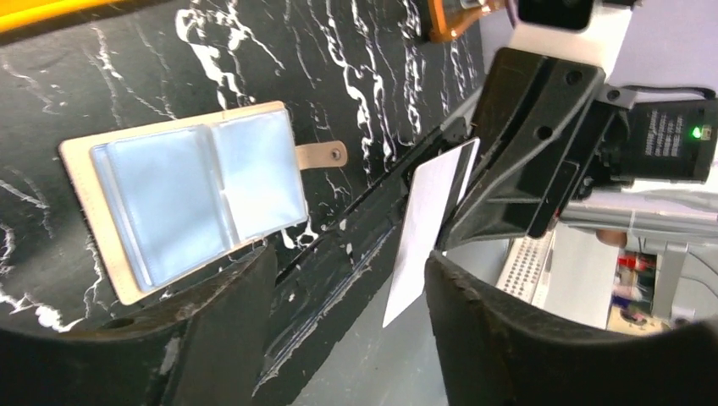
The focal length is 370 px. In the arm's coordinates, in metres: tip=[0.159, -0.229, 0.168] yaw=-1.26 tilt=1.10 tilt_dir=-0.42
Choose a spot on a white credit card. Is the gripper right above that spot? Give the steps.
White credit card: pixel (439, 181)
Where the gripper would land: (169, 212)
Offset right in the image ≈ 0.029 m
Offset up in the image ≈ 0.028 m
Image right, in the arm's axes = (cos(yaw), sin(yaw)) = (cos(-1.26), sin(-1.26)) = (0.306, -0.952)
Image up, in the arm's axes = (-sin(yaw), cos(yaw)) = (0.952, 0.306)
Move = offset right · image right + offset up · image up = 0.029 · (0.306, -0.952) + 0.028 · (0.952, 0.306) = (0.036, -0.019) m
Target = tip + move = (0.159, -0.229) + (0.036, -0.019) = (0.195, -0.248) m
Length of the move = √(0.036² + (-0.019)²) = 0.041 m
Lined up (within 0.02 m)? 0.041 ≥ 0.02, so no
